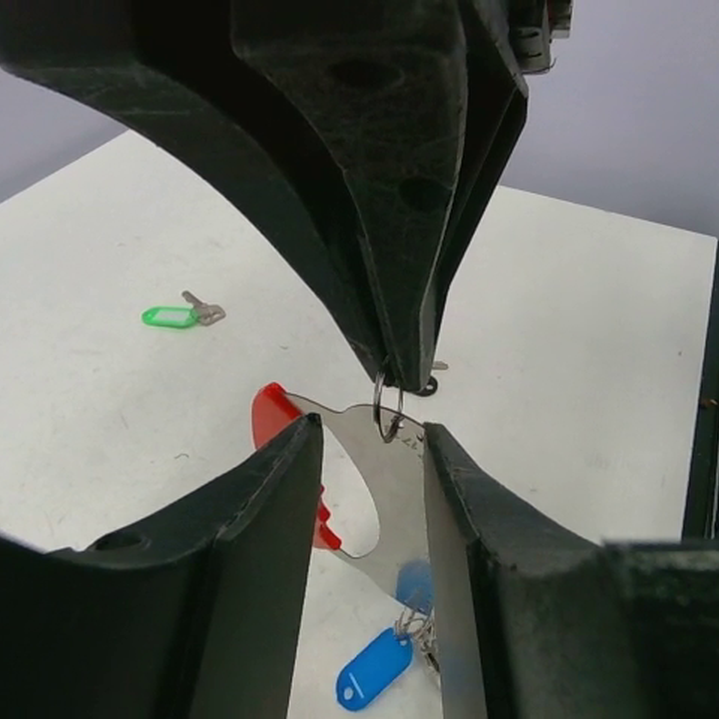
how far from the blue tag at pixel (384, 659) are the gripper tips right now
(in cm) 20.9 cm
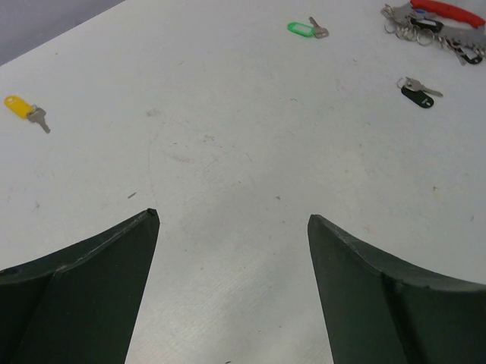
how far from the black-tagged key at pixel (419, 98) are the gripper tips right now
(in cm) 39.0 cm
